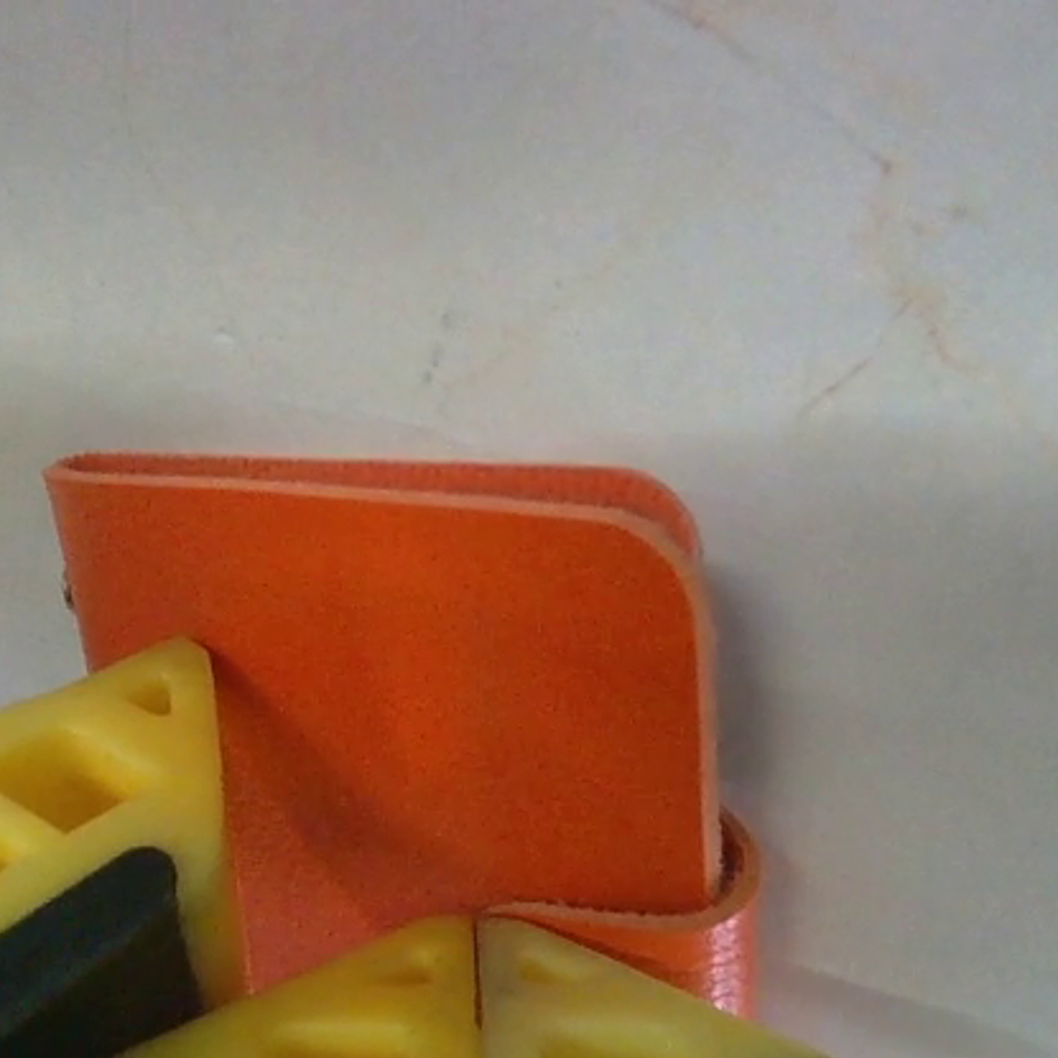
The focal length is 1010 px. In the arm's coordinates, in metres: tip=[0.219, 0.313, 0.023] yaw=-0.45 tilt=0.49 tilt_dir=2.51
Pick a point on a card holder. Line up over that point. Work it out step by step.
Card holder: at (421, 676)
Going straight down, the gripper lands at: (542, 888)
Gap right in the image ≈ -0.008 m
Gap up in the image ≈ 0.028 m
Image right, in the arm's axes = (cos(yaw), sin(yaw)) = (cos(-0.45), sin(-0.45)) = (0.900, -0.435)
Image up, in the arm's axes = (-sin(yaw), cos(yaw)) = (0.435, 0.900)
Move = gap right × image right + gap up × image up = -0.008 × (0.900, -0.435) + 0.028 × (0.435, 0.900) = (0.005, 0.029) m
Target = tip + move = (0.219, 0.313) + (0.005, 0.029) = (0.224, 0.342) m
Distance to move = √(0.005² + 0.029²) = 0.029 m
Lined up before the move (within 0.02 m)? 0.029 ≥ 0.02, so no
